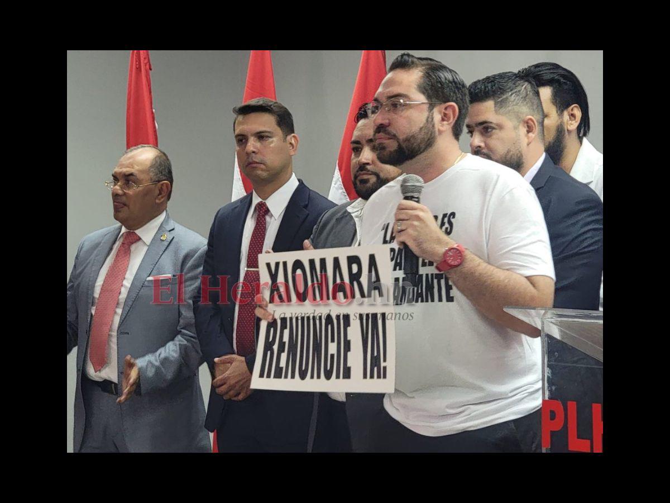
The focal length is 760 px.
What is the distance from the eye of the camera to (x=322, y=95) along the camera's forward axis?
12.9ft

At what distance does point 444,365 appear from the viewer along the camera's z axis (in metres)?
3.35

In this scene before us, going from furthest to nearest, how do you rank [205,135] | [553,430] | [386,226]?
[205,135], [386,226], [553,430]

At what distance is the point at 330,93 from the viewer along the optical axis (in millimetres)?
3932

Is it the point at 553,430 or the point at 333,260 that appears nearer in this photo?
the point at 553,430

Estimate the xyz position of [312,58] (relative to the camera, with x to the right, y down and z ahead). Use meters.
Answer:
(-0.12, -1.03, 4.02)

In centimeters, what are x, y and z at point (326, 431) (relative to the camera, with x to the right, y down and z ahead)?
(-4, 87, 367)

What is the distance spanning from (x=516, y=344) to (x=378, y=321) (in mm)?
636

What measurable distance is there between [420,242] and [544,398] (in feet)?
2.83

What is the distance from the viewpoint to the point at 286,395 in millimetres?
3719

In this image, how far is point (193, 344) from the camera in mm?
3990

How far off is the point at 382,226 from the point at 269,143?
2.66 feet

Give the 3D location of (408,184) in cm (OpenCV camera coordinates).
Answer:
(33, -30, 341)

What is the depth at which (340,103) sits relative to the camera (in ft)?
12.8

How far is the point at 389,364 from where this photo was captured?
3.43 m

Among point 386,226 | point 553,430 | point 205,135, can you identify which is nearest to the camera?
point 553,430

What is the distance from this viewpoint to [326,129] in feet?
12.7

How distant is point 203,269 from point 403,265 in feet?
3.78

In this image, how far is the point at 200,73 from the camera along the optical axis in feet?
13.9

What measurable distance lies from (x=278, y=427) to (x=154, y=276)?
1.06 meters

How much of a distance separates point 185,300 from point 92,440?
92 cm

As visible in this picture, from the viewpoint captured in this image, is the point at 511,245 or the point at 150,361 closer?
the point at 511,245

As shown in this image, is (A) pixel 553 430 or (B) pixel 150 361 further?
(B) pixel 150 361
